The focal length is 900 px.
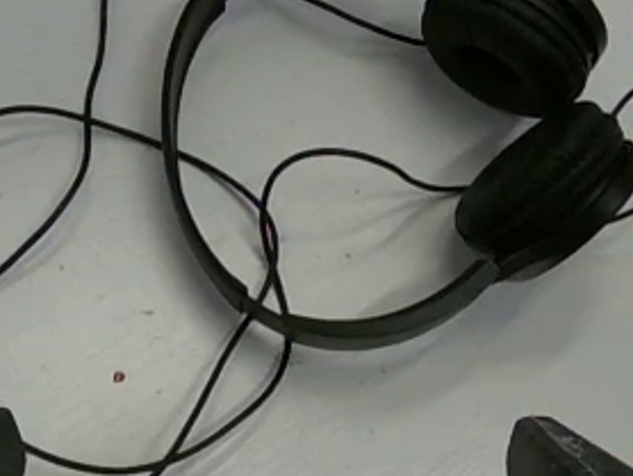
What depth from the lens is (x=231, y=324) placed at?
32.5 centimetres

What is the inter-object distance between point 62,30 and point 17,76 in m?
0.026

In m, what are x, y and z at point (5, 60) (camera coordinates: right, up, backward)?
(-0.116, 0.066, -0.338)

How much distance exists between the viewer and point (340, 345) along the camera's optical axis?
31.4cm

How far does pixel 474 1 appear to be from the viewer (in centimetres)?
33.6

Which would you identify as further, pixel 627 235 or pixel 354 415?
pixel 627 235

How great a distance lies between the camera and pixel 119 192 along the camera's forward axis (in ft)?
1.088

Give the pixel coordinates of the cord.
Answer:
(39,235)

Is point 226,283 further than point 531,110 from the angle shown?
No

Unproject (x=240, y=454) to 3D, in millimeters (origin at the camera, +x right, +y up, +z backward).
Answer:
(-27, -76, -309)

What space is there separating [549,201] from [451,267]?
0.059m

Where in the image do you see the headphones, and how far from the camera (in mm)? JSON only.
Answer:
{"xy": [511, 35], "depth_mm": 331}

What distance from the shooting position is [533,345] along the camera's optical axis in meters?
0.354

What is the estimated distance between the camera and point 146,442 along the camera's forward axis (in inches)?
11.87

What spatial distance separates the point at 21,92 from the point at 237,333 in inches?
4.76

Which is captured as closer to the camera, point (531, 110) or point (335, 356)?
point (335, 356)

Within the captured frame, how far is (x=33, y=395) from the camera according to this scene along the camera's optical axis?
0.298 meters

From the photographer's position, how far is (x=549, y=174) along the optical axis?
1.020 feet

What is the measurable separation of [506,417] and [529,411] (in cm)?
1.0
